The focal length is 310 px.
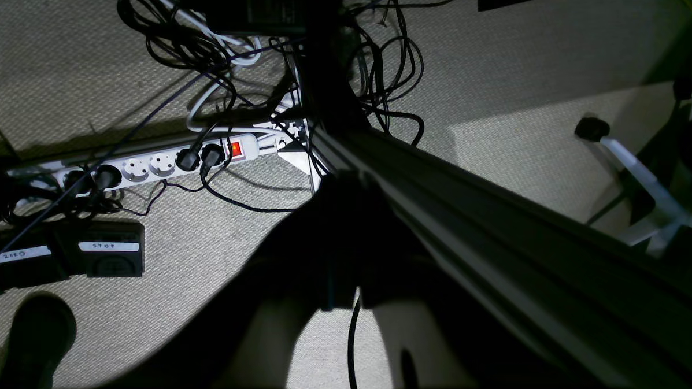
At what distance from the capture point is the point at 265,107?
0.56 meters

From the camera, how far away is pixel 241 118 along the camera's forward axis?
1.766ft

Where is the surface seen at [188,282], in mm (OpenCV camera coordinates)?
(-333, 187, 656)

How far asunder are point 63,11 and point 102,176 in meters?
0.25

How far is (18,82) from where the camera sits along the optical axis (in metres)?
0.48

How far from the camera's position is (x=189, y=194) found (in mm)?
582

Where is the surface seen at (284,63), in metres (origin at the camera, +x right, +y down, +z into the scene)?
(-0.107, -0.225, 0.544)

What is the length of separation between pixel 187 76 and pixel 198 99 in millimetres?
39

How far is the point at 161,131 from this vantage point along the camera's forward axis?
544 mm

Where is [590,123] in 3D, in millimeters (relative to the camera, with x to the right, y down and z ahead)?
(599, -174, 773)

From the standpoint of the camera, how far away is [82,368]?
0.69 m

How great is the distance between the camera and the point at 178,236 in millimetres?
611

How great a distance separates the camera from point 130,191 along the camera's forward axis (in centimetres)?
55.0

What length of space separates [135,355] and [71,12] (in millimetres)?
689

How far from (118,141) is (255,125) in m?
0.24

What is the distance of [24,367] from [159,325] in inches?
8.57

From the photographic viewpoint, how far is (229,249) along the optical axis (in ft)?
2.12

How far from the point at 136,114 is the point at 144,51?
0.10 metres
